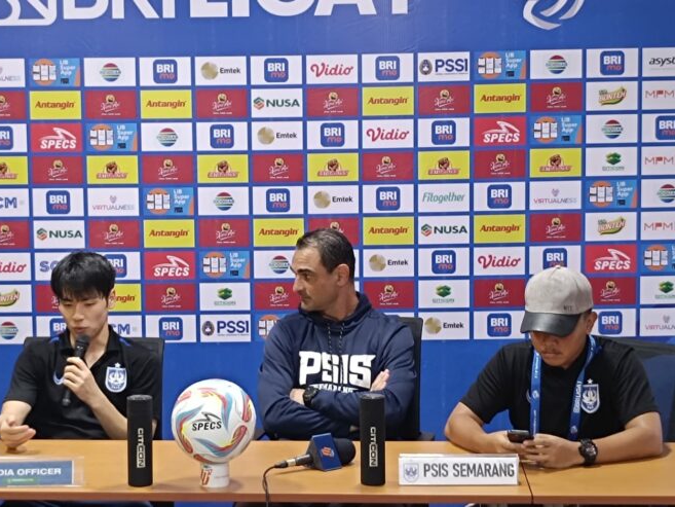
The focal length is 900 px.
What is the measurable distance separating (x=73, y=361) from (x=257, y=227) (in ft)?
5.14

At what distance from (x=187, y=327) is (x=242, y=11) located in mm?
1499

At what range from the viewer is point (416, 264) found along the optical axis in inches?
167

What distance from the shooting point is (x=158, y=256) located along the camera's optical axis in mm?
4212

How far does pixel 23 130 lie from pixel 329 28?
150 centimetres

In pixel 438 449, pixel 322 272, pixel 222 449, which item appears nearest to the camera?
pixel 222 449

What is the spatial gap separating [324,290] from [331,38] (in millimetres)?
1409

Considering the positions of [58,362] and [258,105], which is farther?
[258,105]

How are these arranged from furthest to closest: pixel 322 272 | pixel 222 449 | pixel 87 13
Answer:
pixel 87 13, pixel 322 272, pixel 222 449

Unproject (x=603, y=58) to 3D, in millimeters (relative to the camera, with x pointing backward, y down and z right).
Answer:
(-4177, -897, 1221)

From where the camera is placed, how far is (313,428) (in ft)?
9.84

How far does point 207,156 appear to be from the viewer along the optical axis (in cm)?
417

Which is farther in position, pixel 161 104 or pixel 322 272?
pixel 161 104

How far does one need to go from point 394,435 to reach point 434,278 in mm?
1252

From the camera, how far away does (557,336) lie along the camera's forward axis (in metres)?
2.68

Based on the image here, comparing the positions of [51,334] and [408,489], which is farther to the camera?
[51,334]

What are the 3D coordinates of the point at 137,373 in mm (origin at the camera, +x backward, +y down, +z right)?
(-3026, 408, -680)

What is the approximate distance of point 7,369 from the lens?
4238 millimetres

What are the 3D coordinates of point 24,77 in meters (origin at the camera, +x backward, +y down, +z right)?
(-4.11, -0.82, -1.45)

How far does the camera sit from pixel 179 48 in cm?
413

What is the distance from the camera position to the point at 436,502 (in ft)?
7.74

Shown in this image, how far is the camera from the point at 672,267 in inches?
168

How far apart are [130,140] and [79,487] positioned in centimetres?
213
